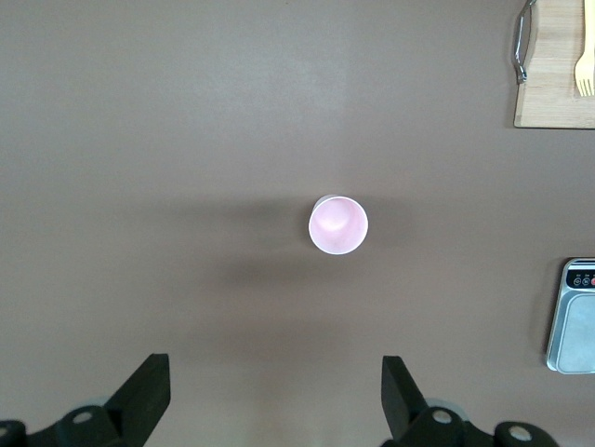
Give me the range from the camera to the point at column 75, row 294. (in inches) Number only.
21.6
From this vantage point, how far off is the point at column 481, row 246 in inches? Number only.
22.2
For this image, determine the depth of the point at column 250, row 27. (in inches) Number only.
18.4
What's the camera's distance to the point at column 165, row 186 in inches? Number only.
20.2
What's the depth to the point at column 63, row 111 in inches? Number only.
18.9
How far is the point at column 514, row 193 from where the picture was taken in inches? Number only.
21.4
